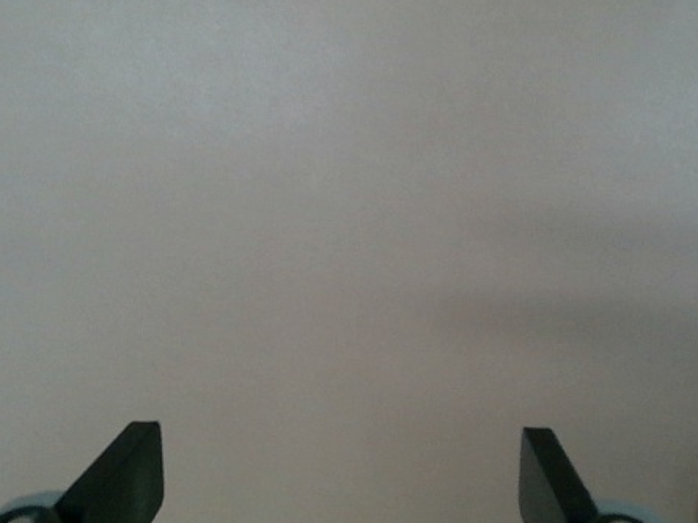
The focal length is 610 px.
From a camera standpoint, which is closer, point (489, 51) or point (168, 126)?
point (489, 51)

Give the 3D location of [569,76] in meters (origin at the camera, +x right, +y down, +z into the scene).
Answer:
(0.217, -0.182, 0.576)

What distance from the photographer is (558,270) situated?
617 mm

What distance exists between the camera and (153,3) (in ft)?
1.950

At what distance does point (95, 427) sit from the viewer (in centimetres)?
69.6

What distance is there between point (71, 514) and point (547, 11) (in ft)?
1.916

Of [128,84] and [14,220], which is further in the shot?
[14,220]

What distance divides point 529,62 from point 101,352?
0.540 m

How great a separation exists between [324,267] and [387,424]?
0.185 m

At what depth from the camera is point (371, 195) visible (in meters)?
0.616

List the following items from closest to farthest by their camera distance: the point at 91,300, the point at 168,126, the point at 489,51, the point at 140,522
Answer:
the point at 140,522, the point at 489,51, the point at 168,126, the point at 91,300

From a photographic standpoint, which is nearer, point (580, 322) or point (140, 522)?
point (140, 522)

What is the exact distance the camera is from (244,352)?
2.176 ft

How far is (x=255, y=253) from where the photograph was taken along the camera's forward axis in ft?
2.096

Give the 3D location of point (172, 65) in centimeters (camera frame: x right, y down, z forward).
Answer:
(-17.6, -19.6, 60.5)

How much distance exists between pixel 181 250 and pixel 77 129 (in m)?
0.161

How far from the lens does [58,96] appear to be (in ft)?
2.039

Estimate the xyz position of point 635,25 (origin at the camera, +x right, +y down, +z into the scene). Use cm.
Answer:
(27.8, -22.8, 56.1)

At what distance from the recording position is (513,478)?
66.8 cm

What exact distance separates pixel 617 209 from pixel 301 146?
0.325m

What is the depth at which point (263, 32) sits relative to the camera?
0.591m

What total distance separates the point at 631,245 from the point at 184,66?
48.5 centimetres

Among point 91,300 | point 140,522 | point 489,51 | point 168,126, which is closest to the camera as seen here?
point 140,522
